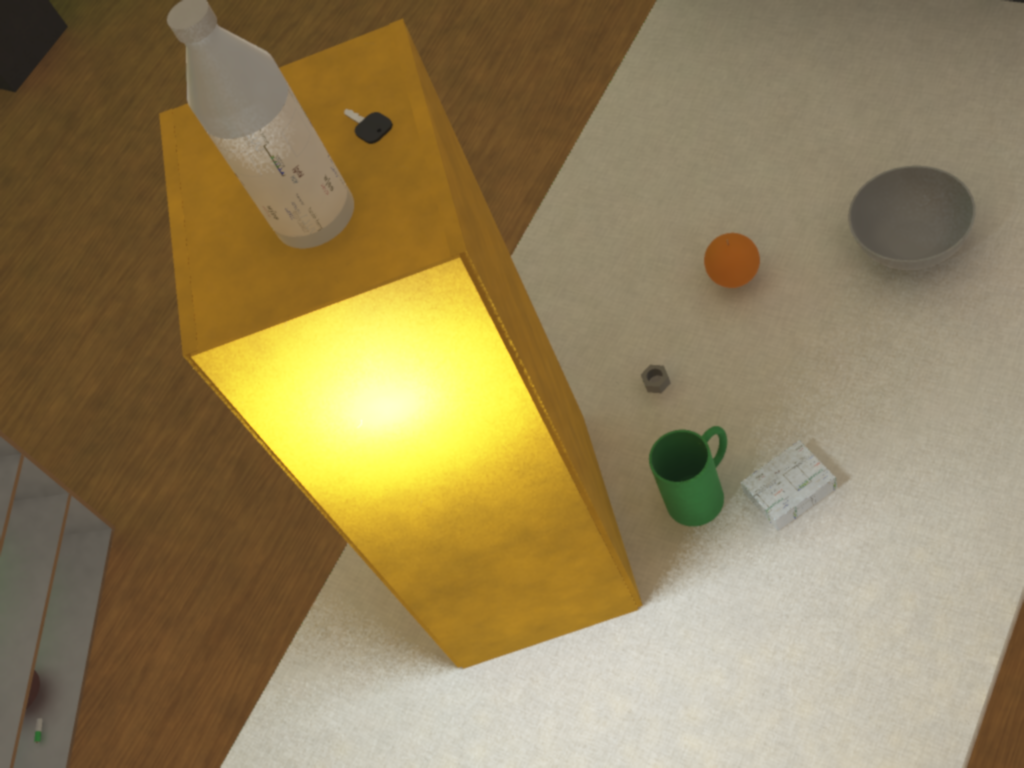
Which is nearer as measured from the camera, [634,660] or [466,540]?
[466,540]

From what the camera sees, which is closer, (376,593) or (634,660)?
(634,660)

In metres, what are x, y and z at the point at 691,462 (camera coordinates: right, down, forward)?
(0.217, 0.095, 1.587)

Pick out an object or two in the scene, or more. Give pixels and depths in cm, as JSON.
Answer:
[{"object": "box", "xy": [789, 485], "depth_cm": 154.3}, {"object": "mug", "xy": [684, 464], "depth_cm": 159.1}]

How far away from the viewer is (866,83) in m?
1.87

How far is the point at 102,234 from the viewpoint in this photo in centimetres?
314.0

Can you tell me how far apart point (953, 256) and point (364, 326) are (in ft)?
3.13

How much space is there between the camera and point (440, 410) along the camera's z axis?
113.4 centimetres

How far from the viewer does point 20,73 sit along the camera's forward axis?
3526 millimetres

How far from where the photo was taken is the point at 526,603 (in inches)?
57.67

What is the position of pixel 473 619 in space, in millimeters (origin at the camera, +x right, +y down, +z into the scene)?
(-43, 263, 1467)

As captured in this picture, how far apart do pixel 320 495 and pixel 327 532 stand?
1.34 meters

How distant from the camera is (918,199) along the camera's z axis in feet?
5.64

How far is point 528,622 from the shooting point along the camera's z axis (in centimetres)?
150.4

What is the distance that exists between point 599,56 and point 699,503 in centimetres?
170.9

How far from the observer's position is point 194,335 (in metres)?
1.01

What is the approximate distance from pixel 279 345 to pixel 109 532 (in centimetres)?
178.1
